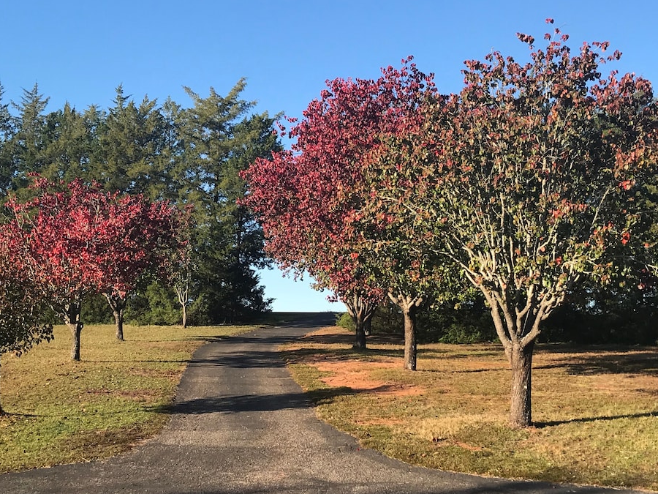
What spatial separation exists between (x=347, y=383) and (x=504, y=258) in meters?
9.58

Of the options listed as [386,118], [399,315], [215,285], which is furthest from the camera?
[215,285]

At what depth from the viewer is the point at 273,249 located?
32565 millimetres

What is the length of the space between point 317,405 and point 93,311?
4903 cm

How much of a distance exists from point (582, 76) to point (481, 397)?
10.2m

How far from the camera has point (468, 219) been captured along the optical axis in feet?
49.5

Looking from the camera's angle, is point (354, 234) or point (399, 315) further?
point (399, 315)

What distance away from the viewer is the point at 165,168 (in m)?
70.4

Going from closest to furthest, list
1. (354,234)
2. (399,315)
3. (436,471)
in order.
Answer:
(436,471) < (354,234) < (399,315)

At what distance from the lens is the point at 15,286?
16.6m

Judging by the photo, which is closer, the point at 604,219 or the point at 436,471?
the point at 436,471

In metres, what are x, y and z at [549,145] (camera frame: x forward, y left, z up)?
(14.75, -5.21, 2.40)

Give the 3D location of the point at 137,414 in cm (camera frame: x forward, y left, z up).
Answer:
(1642, 517, -453)

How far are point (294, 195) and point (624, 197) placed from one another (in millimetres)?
16385

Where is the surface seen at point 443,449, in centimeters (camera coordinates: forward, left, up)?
(1262, -236, -418)

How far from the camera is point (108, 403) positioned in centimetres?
1793

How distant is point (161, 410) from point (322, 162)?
1293 centimetres

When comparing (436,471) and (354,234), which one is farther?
(354,234)

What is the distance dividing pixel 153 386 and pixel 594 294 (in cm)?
1455

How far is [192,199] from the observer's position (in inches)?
2442

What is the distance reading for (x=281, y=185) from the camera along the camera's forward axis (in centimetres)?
2915

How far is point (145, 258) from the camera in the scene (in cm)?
2890

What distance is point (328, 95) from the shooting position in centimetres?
2676
